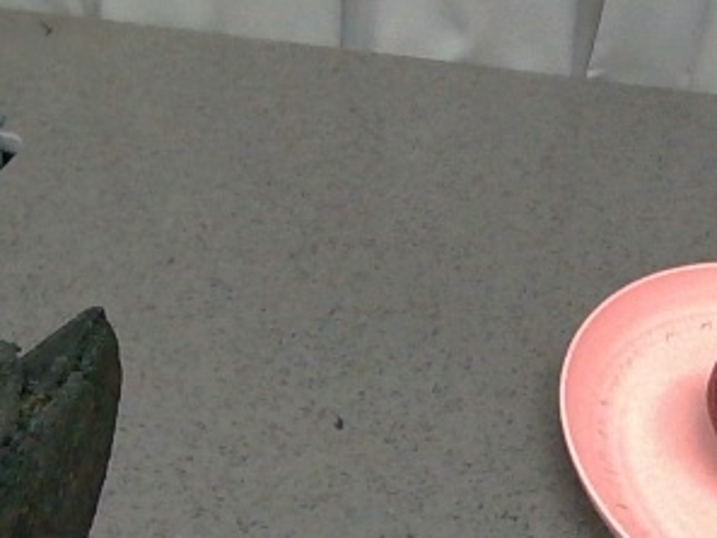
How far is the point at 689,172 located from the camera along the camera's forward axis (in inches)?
25.31

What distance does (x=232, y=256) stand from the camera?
0.566 m

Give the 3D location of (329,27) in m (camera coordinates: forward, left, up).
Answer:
(0.773, 0.023, 0.196)

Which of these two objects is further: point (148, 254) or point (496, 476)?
point (148, 254)

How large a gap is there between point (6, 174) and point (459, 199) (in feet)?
0.958

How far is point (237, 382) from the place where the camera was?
19.20 inches

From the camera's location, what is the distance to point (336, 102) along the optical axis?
0.710 metres

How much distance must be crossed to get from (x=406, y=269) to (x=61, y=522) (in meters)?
0.472

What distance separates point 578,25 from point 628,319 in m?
0.325

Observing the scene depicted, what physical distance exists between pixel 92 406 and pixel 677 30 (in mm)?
691

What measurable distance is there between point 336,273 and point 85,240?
0.151 meters

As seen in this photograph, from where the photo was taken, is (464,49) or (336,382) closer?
(336,382)

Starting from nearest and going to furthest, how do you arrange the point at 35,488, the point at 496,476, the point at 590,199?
the point at 35,488 < the point at 496,476 < the point at 590,199

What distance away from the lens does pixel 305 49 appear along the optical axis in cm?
78.0

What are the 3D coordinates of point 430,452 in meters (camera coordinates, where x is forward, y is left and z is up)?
(0.453, -0.034, -0.083)

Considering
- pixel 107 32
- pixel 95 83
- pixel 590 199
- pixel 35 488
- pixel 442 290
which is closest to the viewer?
pixel 35 488

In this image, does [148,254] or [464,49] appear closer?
[148,254]

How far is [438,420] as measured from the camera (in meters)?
0.468

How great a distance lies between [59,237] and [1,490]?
20.61 inches

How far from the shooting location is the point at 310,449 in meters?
0.455

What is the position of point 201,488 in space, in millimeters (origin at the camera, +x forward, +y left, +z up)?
(436, 68, -95)

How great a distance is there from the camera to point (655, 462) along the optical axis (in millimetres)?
443

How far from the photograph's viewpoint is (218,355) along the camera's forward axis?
1.645 ft
